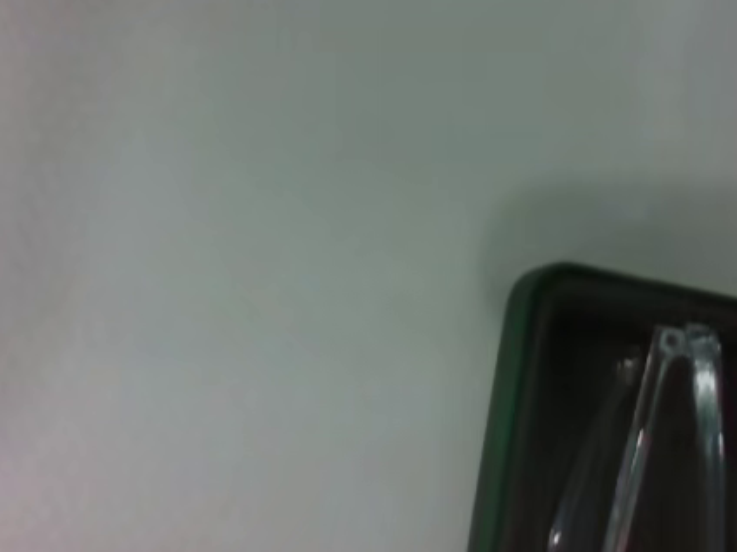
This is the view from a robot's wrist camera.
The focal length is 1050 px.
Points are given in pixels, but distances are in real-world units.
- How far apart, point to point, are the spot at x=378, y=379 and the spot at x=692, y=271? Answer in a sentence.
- It's about 82 mm.
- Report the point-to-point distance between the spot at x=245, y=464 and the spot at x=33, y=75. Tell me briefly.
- Straight line: 92 mm.
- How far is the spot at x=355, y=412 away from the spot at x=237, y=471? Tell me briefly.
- Just about 28 mm.
